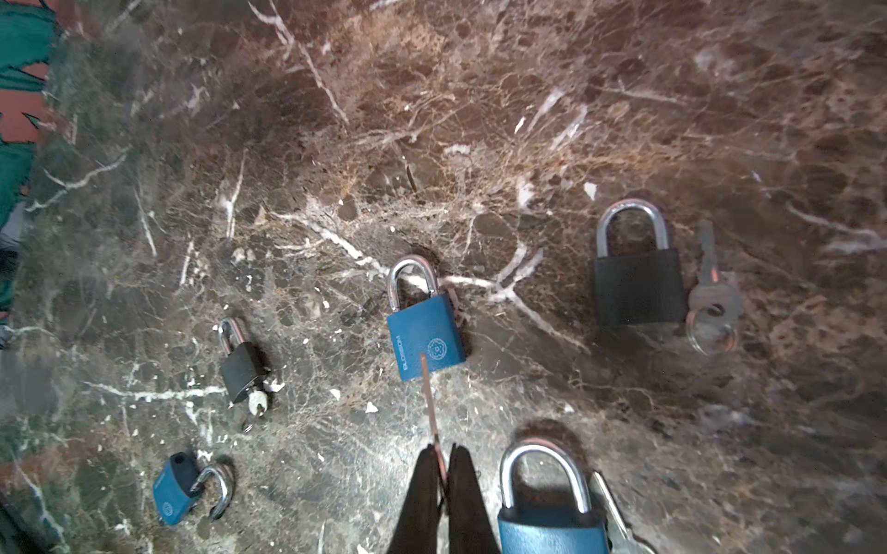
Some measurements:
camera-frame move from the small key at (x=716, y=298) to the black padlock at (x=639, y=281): 27 millimeters left, 6 millimeters up and 5 millimeters forward
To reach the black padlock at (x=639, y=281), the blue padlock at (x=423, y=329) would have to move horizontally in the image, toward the right.
